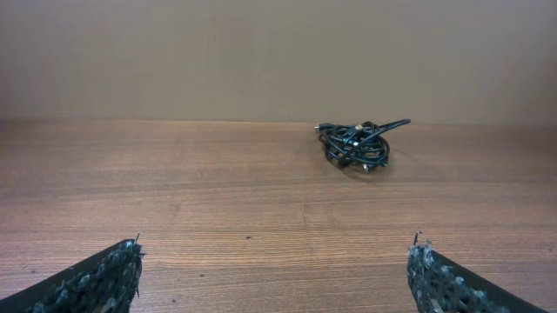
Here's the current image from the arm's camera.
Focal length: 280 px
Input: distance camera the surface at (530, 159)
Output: Roughly 53.3cm.
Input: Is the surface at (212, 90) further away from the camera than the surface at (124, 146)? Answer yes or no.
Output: Yes.
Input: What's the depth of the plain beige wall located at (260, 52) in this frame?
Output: Roughly 55.1cm.
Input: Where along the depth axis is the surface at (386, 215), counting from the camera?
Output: Roughly 37.4cm.
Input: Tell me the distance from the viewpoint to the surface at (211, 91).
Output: Roughly 58.0cm.
